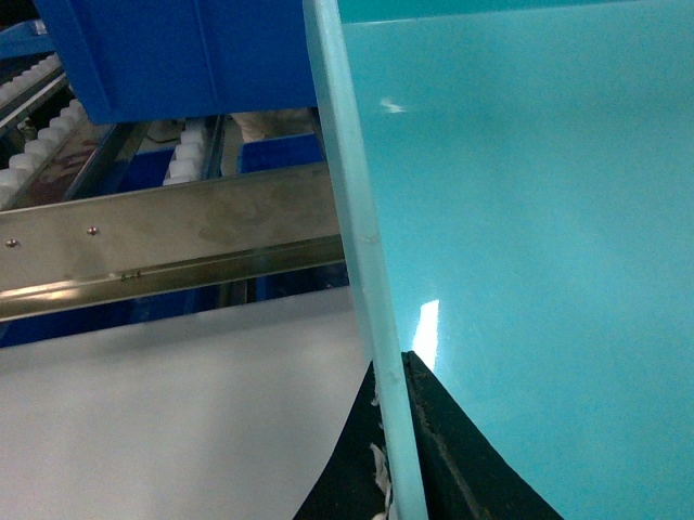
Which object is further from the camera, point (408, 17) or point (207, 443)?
point (207, 443)

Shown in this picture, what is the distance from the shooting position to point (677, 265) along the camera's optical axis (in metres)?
0.184

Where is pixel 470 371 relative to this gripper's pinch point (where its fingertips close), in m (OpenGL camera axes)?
(0.033, -0.015, -0.062)

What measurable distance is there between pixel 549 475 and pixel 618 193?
12.0 cm

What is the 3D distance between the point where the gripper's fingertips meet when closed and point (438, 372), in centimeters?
6.5

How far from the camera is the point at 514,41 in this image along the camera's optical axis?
0.194 m

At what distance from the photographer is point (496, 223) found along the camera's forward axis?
17.8 centimetres

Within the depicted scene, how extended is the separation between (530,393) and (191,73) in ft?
1.339

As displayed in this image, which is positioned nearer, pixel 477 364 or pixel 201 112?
pixel 477 364

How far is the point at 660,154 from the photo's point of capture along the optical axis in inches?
7.67

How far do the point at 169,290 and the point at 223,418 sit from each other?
0.404ft

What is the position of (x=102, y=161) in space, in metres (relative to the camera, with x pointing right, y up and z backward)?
(-0.272, 0.117, -0.466)

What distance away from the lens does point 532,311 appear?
0.170 meters

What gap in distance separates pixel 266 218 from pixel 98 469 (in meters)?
0.252

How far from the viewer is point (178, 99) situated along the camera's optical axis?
0.423 metres

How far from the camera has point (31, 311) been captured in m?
0.348

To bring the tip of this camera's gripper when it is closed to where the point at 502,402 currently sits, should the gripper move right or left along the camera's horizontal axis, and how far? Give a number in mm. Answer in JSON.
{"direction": "right", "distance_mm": 45}

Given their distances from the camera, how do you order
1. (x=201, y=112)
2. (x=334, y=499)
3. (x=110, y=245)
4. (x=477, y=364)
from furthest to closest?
(x=201, y=112) → (x=110, y=245) → (x=477, y=364) → (x=334, y=499)

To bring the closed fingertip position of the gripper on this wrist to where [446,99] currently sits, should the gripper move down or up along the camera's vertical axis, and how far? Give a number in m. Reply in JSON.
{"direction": "up", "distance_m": 0.096}

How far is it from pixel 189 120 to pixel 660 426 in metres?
0.505

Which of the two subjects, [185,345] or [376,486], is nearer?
[376,486]

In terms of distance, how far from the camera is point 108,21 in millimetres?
379

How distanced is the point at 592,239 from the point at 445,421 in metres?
0.140

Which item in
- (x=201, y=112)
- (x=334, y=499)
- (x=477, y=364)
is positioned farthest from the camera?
(x=201, y=112)

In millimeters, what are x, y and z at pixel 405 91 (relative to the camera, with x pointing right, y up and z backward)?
(20, 76, -185)

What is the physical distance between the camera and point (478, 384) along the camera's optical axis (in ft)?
0.528

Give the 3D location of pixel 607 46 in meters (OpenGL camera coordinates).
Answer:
(0.116, 0.104, -0.200)
